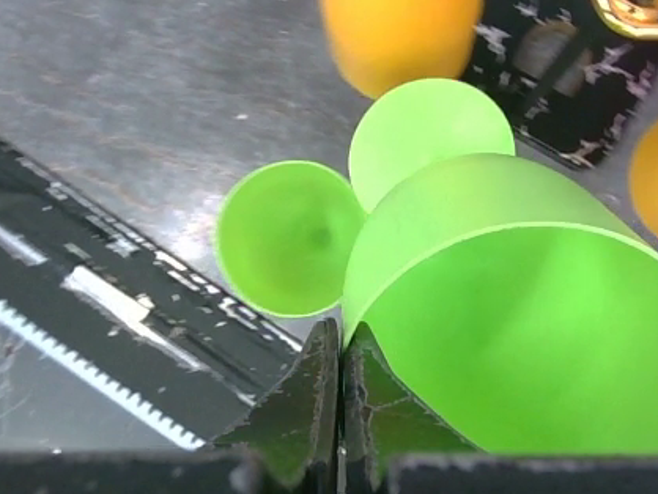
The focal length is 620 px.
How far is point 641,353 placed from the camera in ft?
0.477

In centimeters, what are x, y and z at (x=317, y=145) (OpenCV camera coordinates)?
(-0.9, -8.0, 48.9)

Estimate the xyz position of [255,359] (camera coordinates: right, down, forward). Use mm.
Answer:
(-59, 91, 495)

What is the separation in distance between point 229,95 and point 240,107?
0.014 meters

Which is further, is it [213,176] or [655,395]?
[213,176]

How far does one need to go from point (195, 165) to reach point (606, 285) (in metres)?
0.394

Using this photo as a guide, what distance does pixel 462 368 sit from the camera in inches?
7.18

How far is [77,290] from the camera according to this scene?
514 millimetres

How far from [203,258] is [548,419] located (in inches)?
14.91

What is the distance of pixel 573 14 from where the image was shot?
17.46 inches

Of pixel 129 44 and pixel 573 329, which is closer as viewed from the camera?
pixel 573 329

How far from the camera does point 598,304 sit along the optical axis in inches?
6.43

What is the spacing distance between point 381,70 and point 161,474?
28.7cm

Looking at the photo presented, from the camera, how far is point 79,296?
0.514 metres

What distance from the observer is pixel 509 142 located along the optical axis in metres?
0.265

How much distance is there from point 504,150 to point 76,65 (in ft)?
1.285

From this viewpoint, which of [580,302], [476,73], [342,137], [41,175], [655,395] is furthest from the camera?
[41,175]

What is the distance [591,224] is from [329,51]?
40.4 cm

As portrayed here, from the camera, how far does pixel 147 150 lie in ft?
1.664

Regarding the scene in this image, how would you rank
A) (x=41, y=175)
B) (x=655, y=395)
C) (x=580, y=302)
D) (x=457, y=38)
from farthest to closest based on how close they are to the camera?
(x=41, y=175)
(x=457, y=38)
(x=580, y=302)
(x=655, y=395)

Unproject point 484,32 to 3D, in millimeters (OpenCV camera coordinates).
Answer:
(114, -157, 452)

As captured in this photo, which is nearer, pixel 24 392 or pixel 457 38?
pixel 457 38

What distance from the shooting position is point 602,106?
17.44 inches
